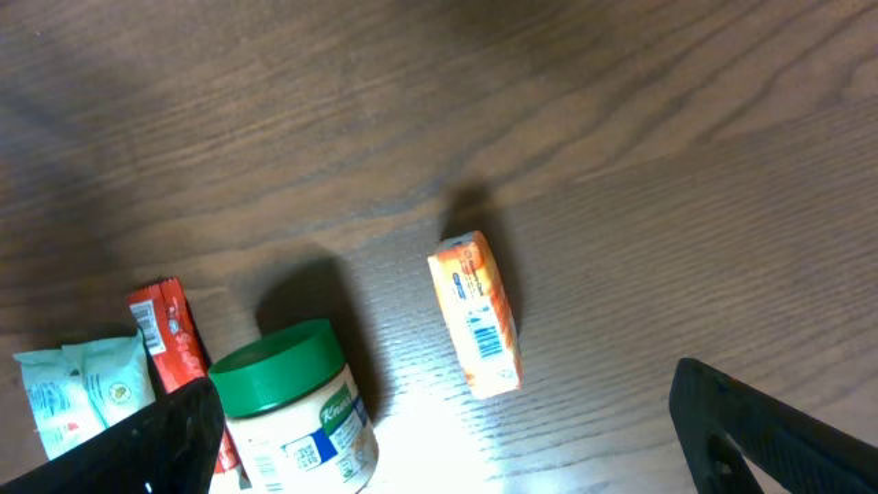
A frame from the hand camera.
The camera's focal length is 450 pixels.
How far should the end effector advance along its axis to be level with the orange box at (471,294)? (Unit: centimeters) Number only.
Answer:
10.6
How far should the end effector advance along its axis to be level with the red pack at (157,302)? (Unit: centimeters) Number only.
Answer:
15.5
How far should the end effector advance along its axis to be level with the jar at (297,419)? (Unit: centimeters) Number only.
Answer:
8.3
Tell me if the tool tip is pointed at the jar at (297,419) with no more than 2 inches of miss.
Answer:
No.
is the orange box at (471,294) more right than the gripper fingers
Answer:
Yes.
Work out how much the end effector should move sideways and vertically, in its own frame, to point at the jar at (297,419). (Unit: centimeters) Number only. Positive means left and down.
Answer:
6.5, 9.0
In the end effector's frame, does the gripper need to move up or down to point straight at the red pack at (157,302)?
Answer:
down
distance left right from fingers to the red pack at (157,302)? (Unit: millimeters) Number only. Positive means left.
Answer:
169
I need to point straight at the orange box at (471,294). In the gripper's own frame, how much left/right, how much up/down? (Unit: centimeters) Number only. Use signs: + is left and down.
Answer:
-1.6, 3.5
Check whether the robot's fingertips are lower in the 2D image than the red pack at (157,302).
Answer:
Yes.
